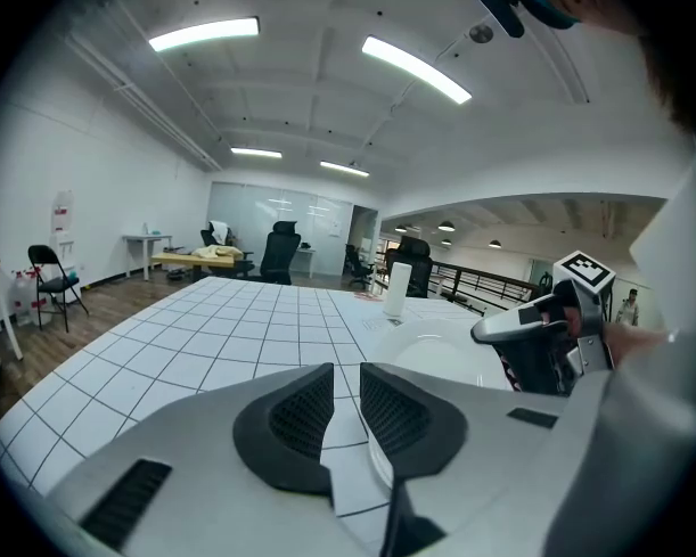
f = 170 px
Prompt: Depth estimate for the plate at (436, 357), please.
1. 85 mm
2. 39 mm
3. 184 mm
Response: 3. 184 mm

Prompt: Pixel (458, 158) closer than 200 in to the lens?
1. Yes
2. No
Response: 1. Yes

